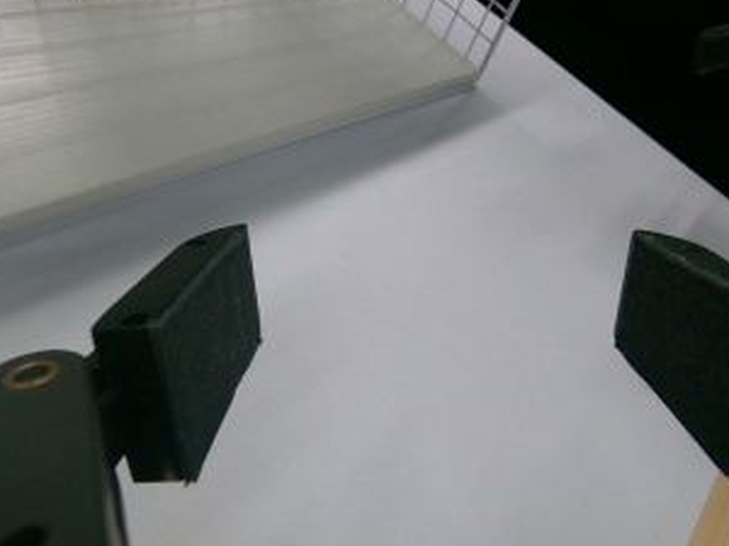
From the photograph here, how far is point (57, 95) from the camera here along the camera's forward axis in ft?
0.92

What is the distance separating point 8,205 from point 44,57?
0.355 feet

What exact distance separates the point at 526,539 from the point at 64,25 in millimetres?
365

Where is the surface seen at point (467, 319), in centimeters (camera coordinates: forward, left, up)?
(28.3, -5.7, -2.5)

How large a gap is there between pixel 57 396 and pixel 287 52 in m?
0.34

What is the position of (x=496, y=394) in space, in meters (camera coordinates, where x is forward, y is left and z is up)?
(0.258, -0.066, -0.060)

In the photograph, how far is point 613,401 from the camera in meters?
0.28

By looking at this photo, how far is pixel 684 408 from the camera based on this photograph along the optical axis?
0.09 meters

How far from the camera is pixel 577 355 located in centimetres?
29.0

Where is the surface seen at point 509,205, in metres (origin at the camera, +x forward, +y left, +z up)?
(0.357, -0.100, 0.047)

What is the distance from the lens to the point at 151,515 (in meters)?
0.19

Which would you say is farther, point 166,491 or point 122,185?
point 122,185

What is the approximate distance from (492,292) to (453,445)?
9.9 centimetres

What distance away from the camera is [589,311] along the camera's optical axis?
1.032 ft

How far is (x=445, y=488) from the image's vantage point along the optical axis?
0.22m

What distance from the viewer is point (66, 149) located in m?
0.26

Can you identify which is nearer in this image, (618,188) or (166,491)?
(166,491)

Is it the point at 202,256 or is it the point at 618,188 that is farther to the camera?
the point at 618,188

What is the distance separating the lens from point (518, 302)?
302 millimetres

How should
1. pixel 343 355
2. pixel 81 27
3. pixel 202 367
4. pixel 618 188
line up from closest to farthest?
1. pixel 202 367
2. pixel 343 355
3. pixel 81 27
4. pixel 618 188

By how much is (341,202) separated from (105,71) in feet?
0.48

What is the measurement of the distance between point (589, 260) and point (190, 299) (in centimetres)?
31.9

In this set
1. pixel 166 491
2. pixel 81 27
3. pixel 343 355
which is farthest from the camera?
pixel 81 27
